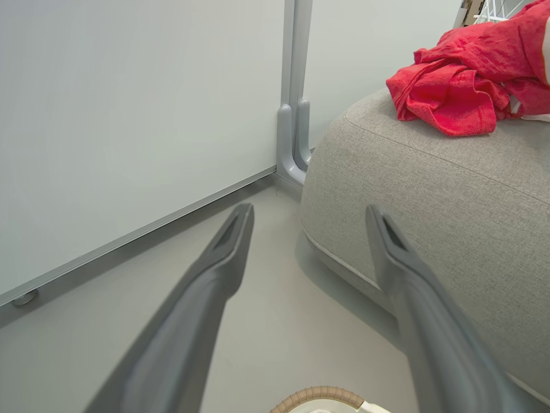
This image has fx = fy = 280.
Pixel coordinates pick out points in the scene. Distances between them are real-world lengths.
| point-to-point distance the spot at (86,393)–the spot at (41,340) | 12.7 cm |
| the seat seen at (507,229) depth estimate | 26.4 cm |
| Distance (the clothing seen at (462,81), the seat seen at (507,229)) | 17.5 cm |
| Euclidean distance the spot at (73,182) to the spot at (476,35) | 58.2 cm |
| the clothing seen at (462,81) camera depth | 29.5 cm |
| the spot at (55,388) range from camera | 41.0 cm |
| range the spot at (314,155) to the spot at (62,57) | 35.6 cm |
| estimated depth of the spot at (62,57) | 34.8 cm |
